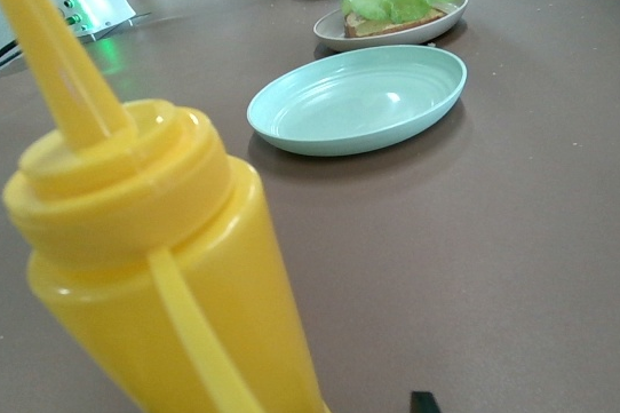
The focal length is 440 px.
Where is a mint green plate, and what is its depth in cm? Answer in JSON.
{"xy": [357, 101], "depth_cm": 42.0}
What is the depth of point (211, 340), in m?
0.073
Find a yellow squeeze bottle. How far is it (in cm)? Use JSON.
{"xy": [156, 260], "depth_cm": 6.7}
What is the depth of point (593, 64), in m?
0.393
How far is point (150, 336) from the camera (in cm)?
7.3
